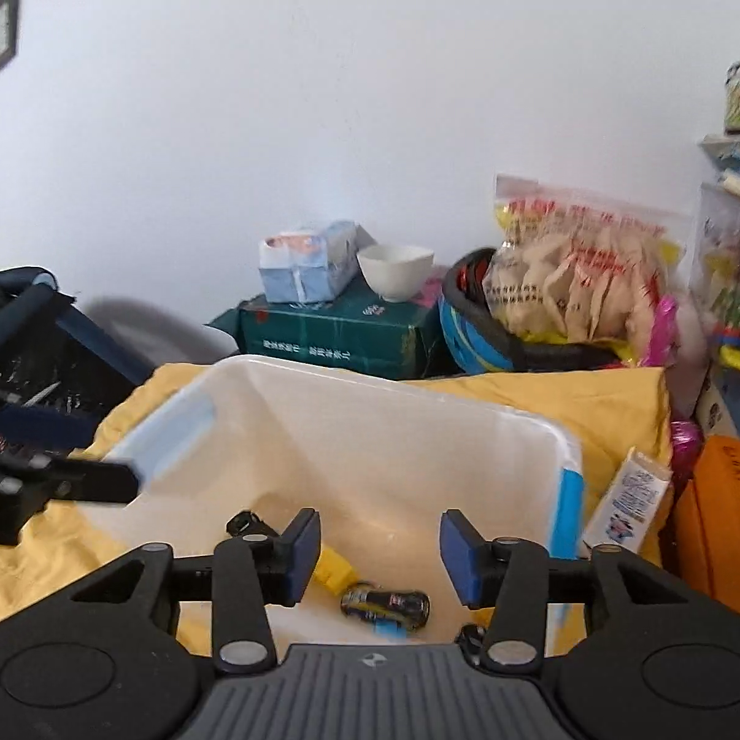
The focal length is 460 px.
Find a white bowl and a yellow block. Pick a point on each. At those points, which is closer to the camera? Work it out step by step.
White bowl: at (396, 267), depth: about 55.7 cm
Yellow block: at (335, 568), depth: about 32.7 cm
Compare the depths: 32.7 < 55.7
Closer to the camera: yellow block
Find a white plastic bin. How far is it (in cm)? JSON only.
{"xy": [387, 424], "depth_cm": 32.6}
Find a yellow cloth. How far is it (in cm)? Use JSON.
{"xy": [589, 399], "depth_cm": 40.2}
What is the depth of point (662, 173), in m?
0.471
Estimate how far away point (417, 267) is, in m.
0.564
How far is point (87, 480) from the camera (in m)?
0.148
